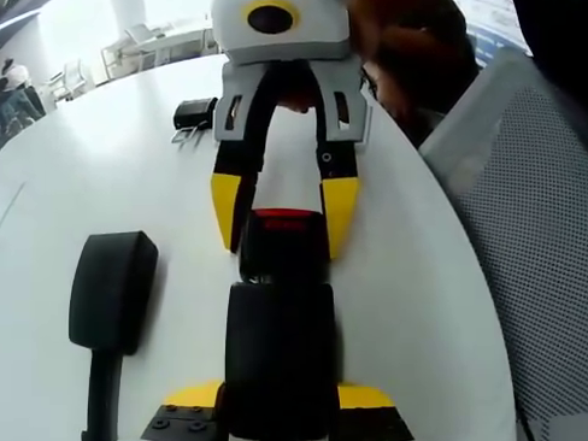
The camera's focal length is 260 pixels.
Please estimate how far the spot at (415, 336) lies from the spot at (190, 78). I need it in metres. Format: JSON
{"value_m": 0.513}
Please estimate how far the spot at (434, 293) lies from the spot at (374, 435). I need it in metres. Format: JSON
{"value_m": 0.118}
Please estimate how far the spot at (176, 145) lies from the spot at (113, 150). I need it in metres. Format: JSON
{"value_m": 0.095}
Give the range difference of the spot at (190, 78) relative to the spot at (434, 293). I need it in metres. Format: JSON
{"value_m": 0.257}
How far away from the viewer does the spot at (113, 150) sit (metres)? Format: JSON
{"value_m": 0.249}
